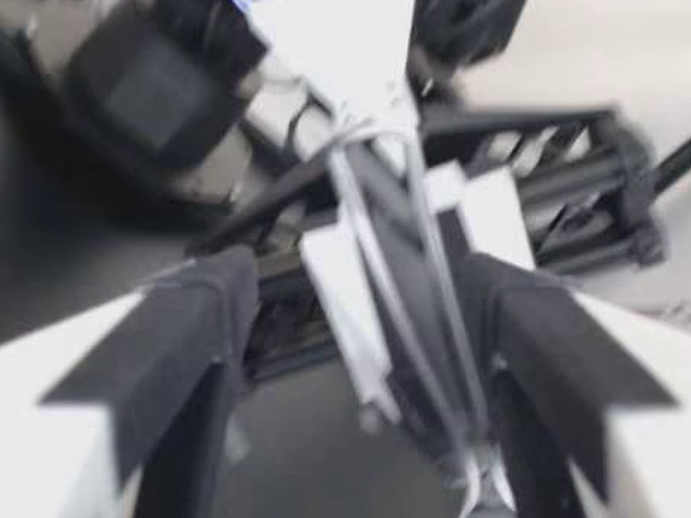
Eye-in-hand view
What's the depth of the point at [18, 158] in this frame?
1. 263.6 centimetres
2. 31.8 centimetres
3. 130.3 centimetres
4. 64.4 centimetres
4
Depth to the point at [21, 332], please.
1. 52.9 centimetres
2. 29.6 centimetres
1
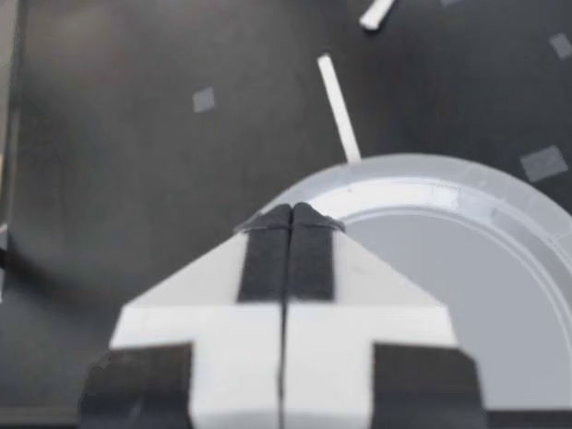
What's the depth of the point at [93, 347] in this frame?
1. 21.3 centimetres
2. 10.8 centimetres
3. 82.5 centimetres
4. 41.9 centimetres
4
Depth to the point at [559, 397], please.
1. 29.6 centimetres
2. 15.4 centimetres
1
